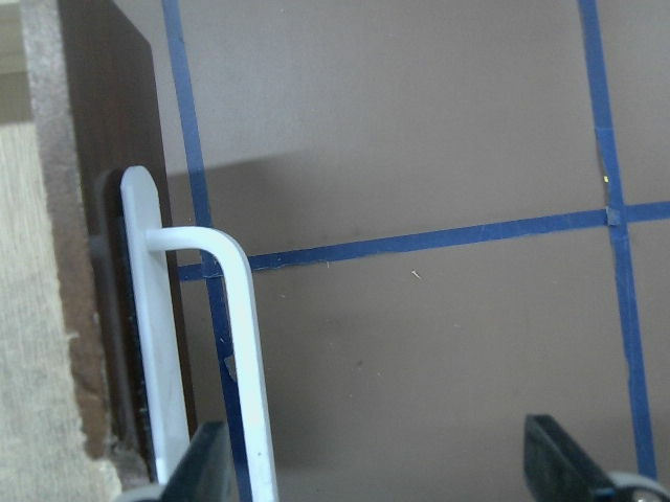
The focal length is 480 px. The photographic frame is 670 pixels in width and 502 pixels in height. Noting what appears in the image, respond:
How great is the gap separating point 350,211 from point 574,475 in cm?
19.9

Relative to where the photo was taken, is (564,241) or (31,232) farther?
(564,241)

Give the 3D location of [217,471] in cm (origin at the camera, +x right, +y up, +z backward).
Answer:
(-3.3, -6.0, -13.0)

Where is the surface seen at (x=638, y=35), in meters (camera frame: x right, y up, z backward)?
(0.167, 0.120, -0.271)

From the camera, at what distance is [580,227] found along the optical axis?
10.97 inches

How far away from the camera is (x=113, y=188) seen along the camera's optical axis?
0.477 ft

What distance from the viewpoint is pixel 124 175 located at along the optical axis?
151mm

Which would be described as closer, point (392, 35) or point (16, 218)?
point (16, 218)

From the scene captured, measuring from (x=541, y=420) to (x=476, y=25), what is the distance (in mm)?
228

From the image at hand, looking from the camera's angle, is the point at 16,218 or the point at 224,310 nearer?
the point at 16,218

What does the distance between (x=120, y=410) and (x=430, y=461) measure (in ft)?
0.694

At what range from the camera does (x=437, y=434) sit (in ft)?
0.953

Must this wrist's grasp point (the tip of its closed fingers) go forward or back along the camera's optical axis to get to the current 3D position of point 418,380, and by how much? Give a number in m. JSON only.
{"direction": "forward", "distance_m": 0.131}

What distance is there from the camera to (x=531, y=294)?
282 millimetres

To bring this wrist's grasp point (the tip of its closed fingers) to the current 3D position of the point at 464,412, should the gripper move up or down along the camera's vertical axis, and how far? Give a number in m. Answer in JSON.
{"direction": "down", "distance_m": 0.038}

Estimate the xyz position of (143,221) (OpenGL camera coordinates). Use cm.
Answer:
(-6.3, 0.8, -15.3)

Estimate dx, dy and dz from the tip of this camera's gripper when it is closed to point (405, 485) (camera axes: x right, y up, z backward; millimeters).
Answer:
(28, -85, -134)

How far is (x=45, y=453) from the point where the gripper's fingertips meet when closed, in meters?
0.138

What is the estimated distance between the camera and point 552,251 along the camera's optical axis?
280mm

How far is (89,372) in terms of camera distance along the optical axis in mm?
130

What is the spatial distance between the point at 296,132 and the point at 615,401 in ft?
0.804

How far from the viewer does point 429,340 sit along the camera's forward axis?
28.9cm

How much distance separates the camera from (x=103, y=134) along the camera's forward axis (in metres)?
0.144

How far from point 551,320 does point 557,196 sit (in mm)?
72

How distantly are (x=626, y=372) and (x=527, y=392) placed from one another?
0.058 metres
